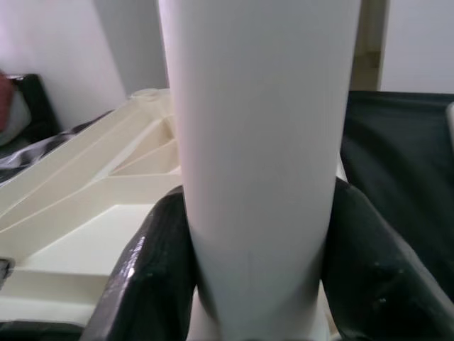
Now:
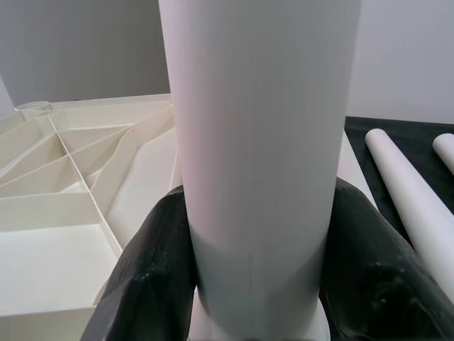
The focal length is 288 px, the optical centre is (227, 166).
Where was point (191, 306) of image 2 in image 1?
on the gripper
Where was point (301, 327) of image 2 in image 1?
on the gripper
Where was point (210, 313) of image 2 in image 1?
moved
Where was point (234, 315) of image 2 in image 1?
moved
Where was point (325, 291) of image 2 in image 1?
on the gripper
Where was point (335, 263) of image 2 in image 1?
on the gripper
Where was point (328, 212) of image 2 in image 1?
on the gripper
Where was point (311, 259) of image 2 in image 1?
on the gripper
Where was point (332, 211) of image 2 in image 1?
on the gripper
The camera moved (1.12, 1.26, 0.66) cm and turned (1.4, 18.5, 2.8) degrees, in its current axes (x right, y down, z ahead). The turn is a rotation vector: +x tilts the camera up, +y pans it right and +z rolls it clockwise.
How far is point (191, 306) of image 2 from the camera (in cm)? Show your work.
Same point in image 1: it moves with the camera, so can't triangulate
Depth by eye ≈ 6.8 cm
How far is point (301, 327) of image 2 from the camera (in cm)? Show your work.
Same point in image 1: it moves with the camera, so can't triangulate
Depth by eye ≈ 7.3 cm
